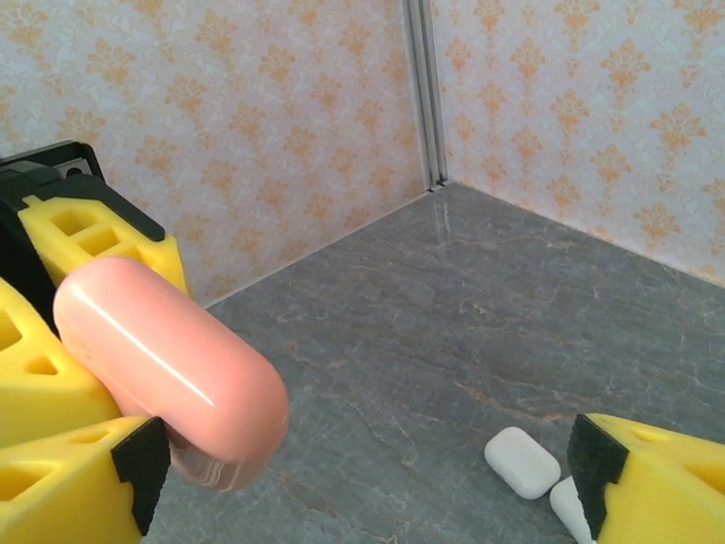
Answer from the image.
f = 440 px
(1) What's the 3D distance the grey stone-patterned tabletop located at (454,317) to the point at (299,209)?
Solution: 37.4 centimetres.
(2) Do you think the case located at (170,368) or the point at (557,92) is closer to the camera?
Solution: The case located at (170,368).
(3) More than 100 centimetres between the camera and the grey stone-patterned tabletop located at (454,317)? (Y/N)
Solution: N.
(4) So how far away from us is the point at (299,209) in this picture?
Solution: 79.6 centimetres.
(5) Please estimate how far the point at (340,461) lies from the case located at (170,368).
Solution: 38.2 centimetres.
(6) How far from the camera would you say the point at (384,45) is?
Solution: 75.4 centimetres.
